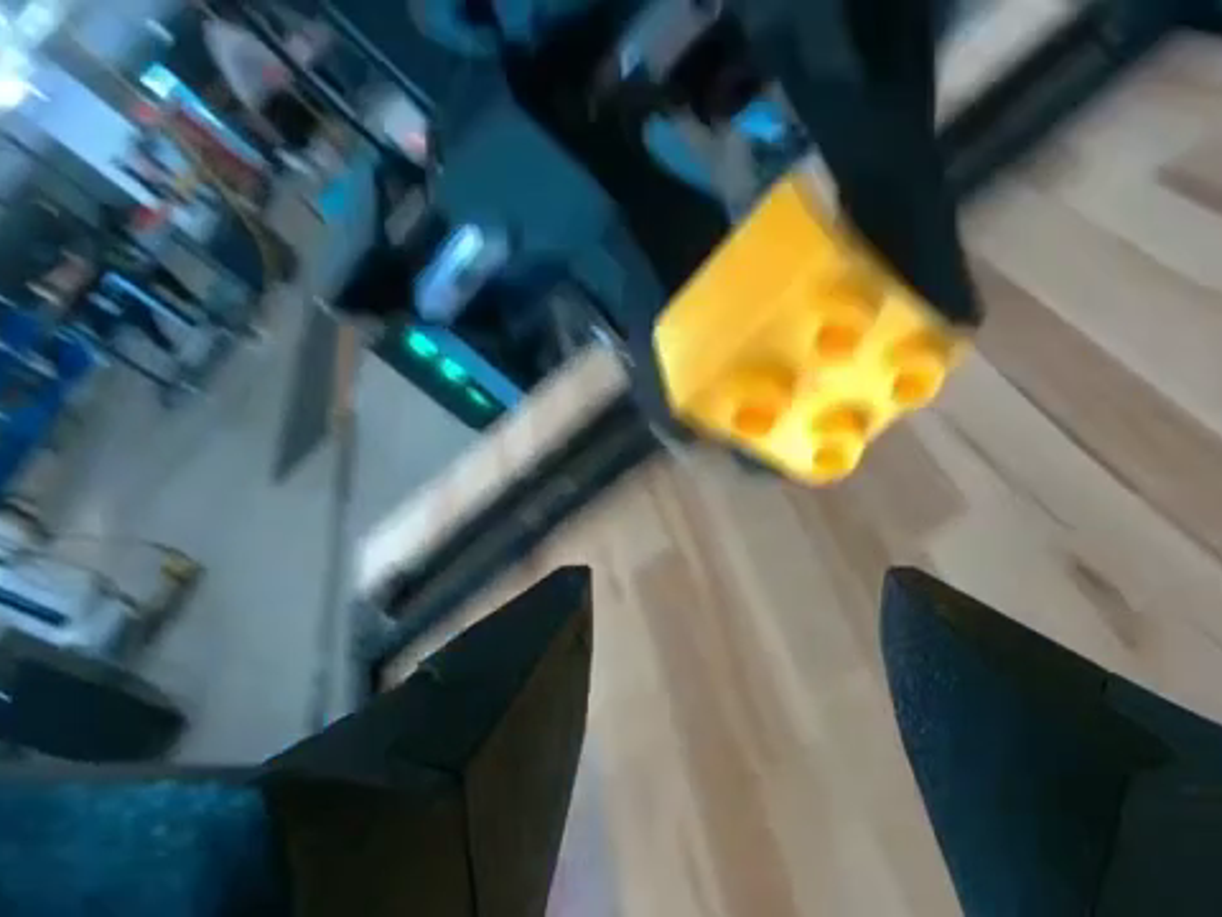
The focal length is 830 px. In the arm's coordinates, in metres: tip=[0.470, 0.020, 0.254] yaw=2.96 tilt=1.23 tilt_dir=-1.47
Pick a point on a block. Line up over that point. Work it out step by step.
Block: at (810, 345)
Going straight down, the gripper lands: below the image
Gap right in the image ≈ 0.021 m
Gap up in the image ≈ 0.028 m
Image right, in the arm's axes = (cos(yaw), sin(yaw)) = (cos(2.96), sin(2.96)) = (-0.984, 0.181)
Image up, in the arm's axes = (-sin(yaw), cos(yaw)) = (-0.181, -0.984)
Move = gap right × image right + gap up × image up = 0.021 × (-0.984, 0.181) + 0.028 × (-0.181, -0.984) = (-0.026, -0.024) m
Goal = tip + move = (0.470, 0.020) + (-0.026, -0.024) = (0.444, -0.004) m
Length of the move = √((-0.026)² + (-0.024)²) = 0.035 m
Lined up before moving (within 0.02 m)? 0.035 ≥ 0.02, so no
